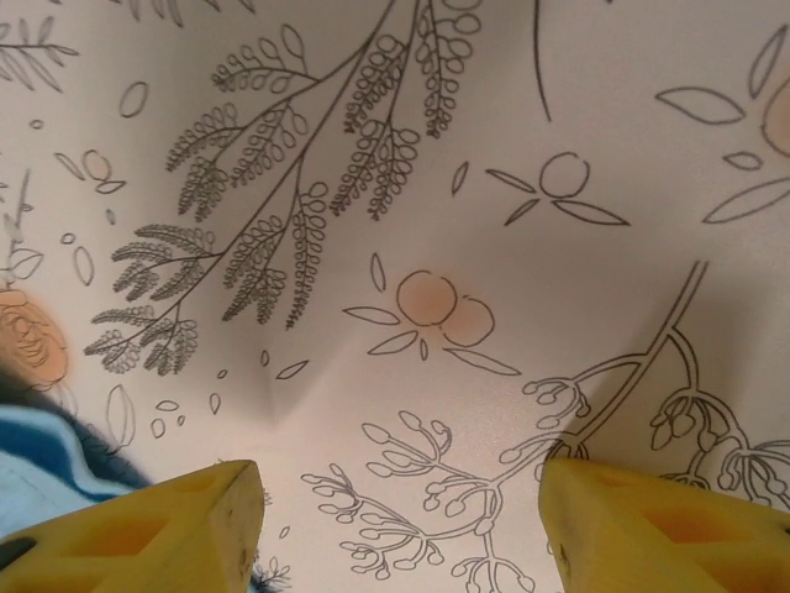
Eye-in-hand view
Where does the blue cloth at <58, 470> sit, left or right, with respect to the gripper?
left
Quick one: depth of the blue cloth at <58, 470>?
12.7 centimeters
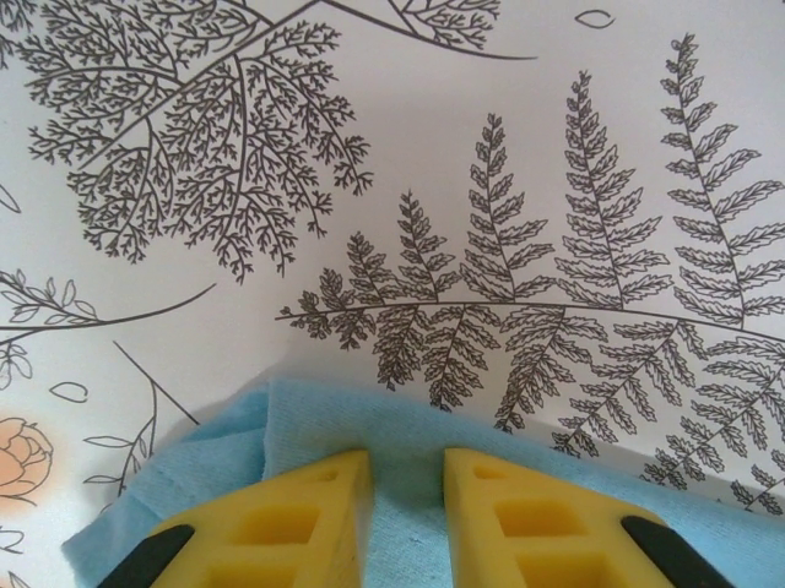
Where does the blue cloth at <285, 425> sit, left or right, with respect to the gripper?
left
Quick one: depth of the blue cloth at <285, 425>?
8.8 centimeters
